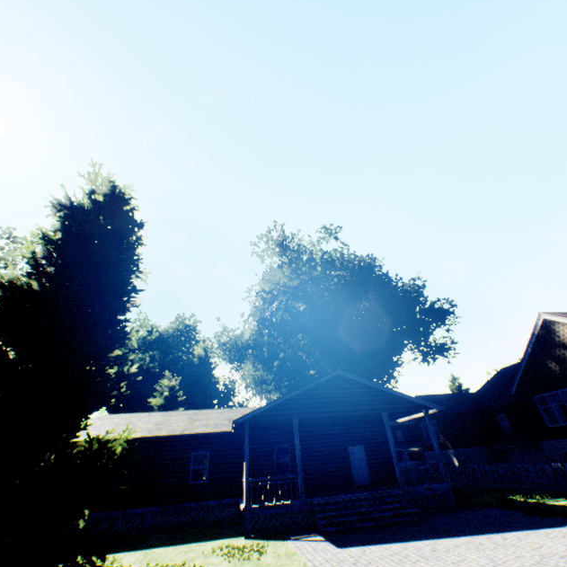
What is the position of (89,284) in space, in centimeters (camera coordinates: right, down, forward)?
(-652, 5, 971)

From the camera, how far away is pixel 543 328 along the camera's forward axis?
20750mm

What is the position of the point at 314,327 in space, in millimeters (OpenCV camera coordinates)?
(3385, 4881, 31512)

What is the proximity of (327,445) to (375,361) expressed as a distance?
65.2 ft

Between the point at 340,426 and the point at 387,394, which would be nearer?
the point at 387,394

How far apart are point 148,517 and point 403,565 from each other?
557 inches

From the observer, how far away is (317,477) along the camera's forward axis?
17815mm

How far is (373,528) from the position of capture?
11.7m

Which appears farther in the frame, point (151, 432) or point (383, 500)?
point (151, 432)

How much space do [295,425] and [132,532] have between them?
1043 cm

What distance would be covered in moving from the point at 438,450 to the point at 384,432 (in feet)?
17.0

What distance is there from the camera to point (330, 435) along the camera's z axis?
19215 mm

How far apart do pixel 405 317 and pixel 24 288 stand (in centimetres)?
3688

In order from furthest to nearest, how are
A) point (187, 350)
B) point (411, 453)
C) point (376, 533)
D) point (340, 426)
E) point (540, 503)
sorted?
point (187, 350)
point (411, 453)
point (340, 426)
point (540, 503)
point (376, 533)

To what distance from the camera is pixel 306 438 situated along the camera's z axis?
61.9 feet

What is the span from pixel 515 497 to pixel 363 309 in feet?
78.4

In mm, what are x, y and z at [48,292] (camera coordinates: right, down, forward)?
(-7171, 290, 8846)

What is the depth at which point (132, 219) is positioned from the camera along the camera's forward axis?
36.4 feet

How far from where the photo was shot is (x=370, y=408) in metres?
15.7

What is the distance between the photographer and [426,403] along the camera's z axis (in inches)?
621

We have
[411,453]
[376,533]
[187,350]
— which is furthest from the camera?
[187,350]

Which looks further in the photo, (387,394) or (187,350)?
(187,350)

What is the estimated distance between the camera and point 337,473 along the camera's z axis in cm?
1810
